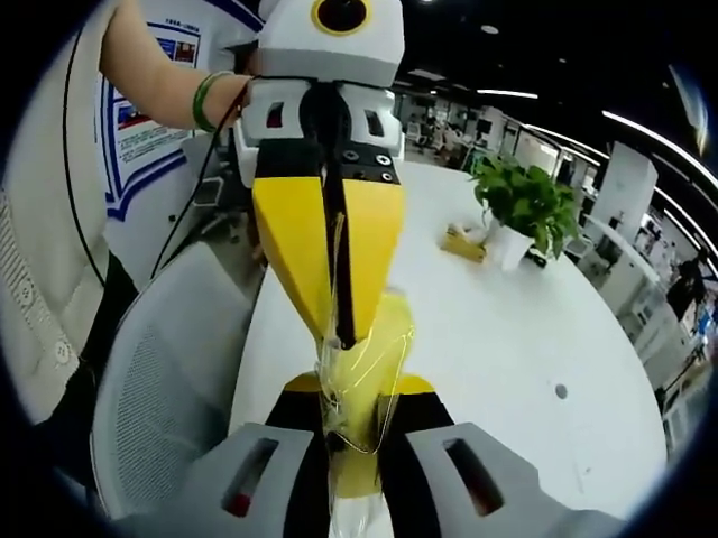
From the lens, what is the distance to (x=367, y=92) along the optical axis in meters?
0.10

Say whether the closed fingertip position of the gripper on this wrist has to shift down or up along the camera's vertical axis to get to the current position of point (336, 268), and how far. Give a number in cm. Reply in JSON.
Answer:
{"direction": "up", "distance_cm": 5.4}

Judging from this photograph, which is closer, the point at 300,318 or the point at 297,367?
the point at 297,367

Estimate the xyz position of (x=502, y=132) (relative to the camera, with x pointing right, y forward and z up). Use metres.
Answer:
(3.444, 4.365, 3.226)

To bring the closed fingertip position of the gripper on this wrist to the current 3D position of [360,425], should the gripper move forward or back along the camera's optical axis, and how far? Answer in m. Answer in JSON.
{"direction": "back", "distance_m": 0.057}

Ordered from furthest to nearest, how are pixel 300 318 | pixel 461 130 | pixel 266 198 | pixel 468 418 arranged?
pixel 461 130 > pixel 300 318 > pixel 468 418 > pixel 266 198

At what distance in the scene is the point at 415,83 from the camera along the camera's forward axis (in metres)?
4.63

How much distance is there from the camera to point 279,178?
0.07 metres

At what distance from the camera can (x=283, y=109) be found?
83 millimetres

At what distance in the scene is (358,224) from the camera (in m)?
0.07

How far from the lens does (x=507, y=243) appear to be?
58.8cm

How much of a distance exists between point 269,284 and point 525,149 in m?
6.12

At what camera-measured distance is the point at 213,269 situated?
33.7 centimetres

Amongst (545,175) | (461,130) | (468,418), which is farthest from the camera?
(461,130)

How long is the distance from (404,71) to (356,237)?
21.777ft

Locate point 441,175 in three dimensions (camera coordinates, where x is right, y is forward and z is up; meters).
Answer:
(0.541, 1.448, 0.601)

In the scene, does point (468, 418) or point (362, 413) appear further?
point (468, 418)

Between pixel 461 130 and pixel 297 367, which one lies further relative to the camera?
pixel 461 130

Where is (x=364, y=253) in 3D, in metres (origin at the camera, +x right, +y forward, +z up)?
(0.001, 0.065, 0.003)

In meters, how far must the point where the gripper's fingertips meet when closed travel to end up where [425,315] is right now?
0.35

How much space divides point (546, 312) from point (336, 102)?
0.69 metres

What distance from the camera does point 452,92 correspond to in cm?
448.5

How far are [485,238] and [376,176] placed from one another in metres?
0.65

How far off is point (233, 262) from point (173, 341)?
1.65 m

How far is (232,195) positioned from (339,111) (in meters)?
2.00

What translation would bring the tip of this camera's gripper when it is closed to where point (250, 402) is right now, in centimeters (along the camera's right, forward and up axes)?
(-16.9, 14.4, -14.3)

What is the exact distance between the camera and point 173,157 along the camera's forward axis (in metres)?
1.32
